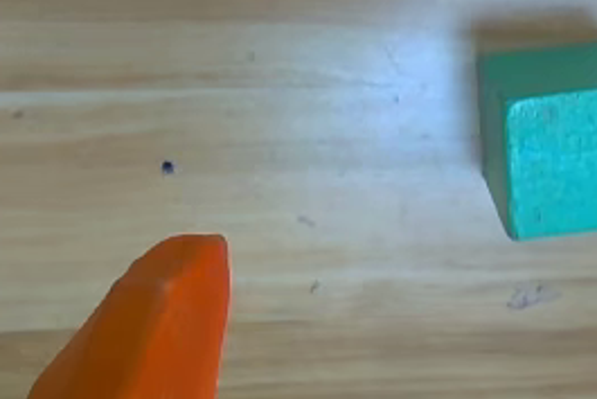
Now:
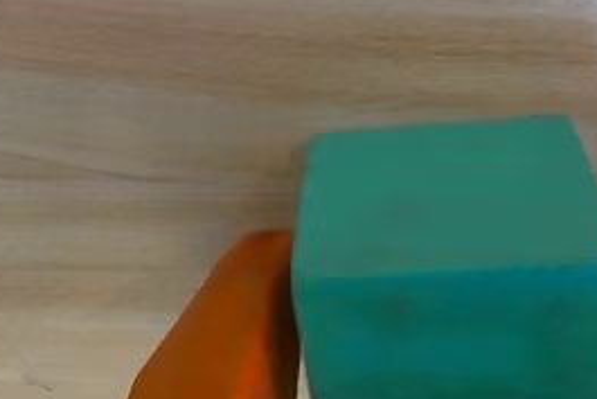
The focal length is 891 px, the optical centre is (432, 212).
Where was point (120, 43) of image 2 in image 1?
[379, 6]
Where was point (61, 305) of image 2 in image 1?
[326, 165]
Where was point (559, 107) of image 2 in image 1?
out of view
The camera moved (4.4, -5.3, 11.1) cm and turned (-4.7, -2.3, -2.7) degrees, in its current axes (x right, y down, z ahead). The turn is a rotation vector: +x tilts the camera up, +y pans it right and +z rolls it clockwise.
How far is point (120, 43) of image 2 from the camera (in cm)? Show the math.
Match in image 1: (379, 6)
Lens distortion: small
Without the rotation = (379, 6) rotated by (4.7, 2.3, 2.7) degrees = (426, -74)
Disparity in x = 426 - 120 = 306 px
Pixels from centre = 426 - 432 = -6 px
Depth = (focal length * move right - pixels from centre * move ahead) / disparity = (891 * 4.4 - (-6) * 11.1) / 306 = (3920.4 - (-66.6)) / 306 = 3987 / 306 = 13.0 cm
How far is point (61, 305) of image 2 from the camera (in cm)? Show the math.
Match in image 1: (326, 165)
Lens distortion: small
Without the rotation = (326, 165) rotated by (4.7, 2.3, 2.7) degrees = (365, 87)
Disparity in x = 365 - 61 = 304 px
Pixels from centre = 365 - 432 = -67 px
Depth = (focal length * move right - pixels from centre * move ahead) / disparity = (891 * 4.4 - (-67) * 11.1) / 304 = (3920.4 - (-743.7)) / 304 = 4664.1 / 304 = 15.3 cm
